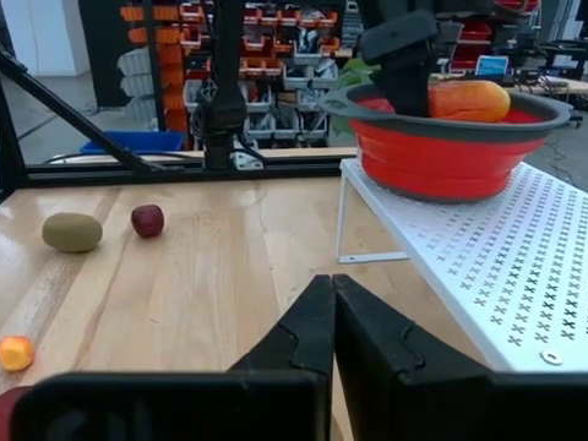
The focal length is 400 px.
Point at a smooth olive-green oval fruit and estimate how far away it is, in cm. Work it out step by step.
Location: (72, 232)
Edge pixels: (72, 213), (72, 251)
Apparent span = 251 − 213 = 38 px
Actual span ≈ 4.9 cm
Distance from the camera = focal length × actual span / apparent span = 400 × 4.9 / 38 = 51.6 cm
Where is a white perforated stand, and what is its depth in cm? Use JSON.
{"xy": [551, 271], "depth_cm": 26.3}
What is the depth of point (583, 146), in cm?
407.2
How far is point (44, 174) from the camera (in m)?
0.72
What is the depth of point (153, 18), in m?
2.44
